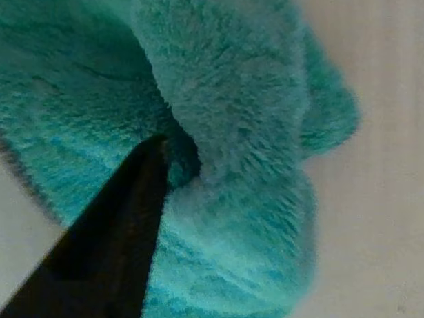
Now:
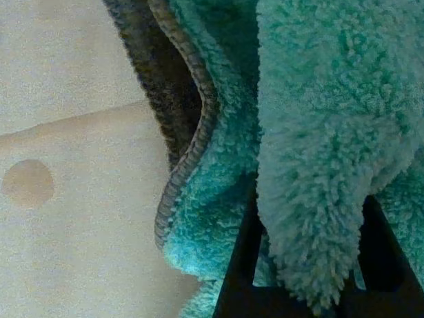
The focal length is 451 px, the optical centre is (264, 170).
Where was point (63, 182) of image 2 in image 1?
out of view
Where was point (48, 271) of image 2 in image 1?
out of view
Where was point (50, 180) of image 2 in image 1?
out of view
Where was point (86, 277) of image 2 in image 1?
out of view
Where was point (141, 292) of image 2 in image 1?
out of view
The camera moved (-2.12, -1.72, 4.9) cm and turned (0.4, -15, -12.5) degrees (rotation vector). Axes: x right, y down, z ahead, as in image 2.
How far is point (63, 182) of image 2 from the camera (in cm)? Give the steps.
In image 1: out of view, so can't triangulate
Depth ≈ 13.4 cm
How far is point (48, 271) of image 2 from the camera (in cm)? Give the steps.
In image 1: out of view, so can't triangulate
Depth ≈ 13.9 cm
